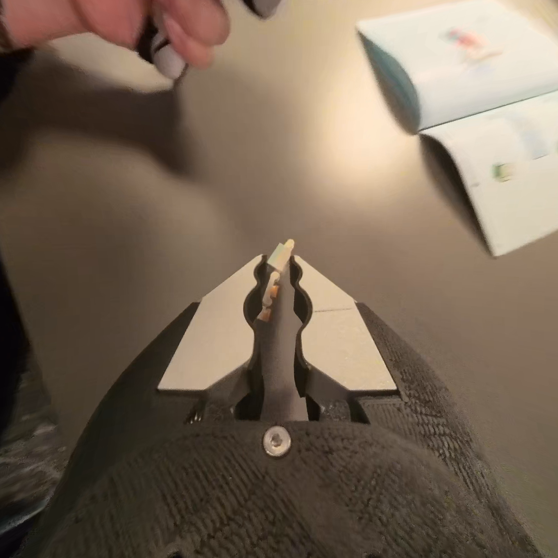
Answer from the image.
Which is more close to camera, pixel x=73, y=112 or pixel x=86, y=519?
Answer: pixel x=86, y=519
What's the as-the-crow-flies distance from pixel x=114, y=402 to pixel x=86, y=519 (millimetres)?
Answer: 25 millimeters
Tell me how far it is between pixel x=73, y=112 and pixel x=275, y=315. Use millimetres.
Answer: 211 millimeters
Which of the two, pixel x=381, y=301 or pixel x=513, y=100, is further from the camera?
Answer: pixel x=513, y=100
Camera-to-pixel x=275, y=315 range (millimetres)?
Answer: 158 millimeters
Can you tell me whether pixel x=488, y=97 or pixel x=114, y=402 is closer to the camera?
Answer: pixel x=114, y=402
